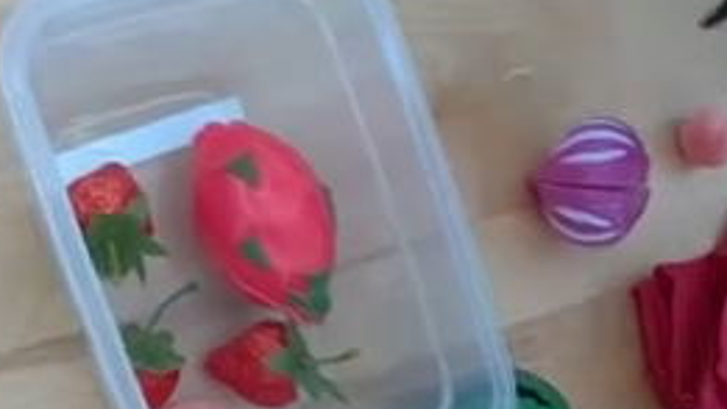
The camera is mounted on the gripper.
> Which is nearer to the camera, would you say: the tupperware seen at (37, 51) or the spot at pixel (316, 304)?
Of the tupperware seen at (37, 51) and the spot at pixel (316, 304), nearest the camera position is the tupperware seen at (37, 51).
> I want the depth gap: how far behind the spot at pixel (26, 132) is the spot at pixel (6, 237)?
The depth of the spot at pixel (6, 237) exceeds that of the spot at pixel (26, 132) by 72 mm.
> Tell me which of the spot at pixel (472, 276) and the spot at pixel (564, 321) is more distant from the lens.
Comparing the spot at pixel (564, 321) and the spot at pixel (472, 276), the more distant object is the spot at pixel (564, 321).
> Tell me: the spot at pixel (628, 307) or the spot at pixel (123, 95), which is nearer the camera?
Depth-wise, of the spot at pixel (628, 307) and the spot at pixel (123, 95), the nearer is the spot at pixel (123, 95).
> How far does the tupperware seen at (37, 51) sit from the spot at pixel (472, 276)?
The spot at pixel (472, 276) and the tupperware seen at (37, 51) sit about 146 mm from each other.
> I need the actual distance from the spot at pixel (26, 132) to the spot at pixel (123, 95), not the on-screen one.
The direct distance between the spot at pixel (26, 132) and the spot at pixel (123, 95) works out to 103 mm.
